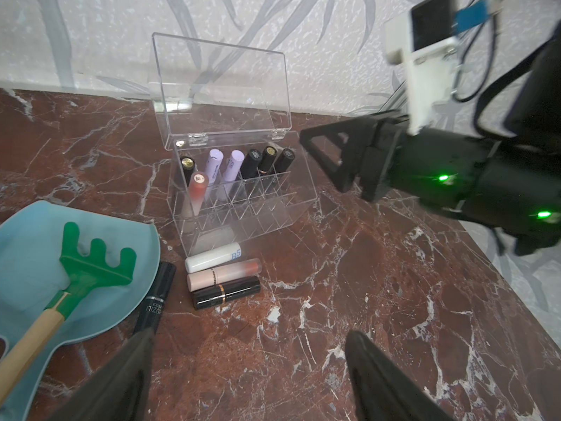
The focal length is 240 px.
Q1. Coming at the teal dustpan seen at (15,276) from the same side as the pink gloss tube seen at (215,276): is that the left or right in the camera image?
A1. right

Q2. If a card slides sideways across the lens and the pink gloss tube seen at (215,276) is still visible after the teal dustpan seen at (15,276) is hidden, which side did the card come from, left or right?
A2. left

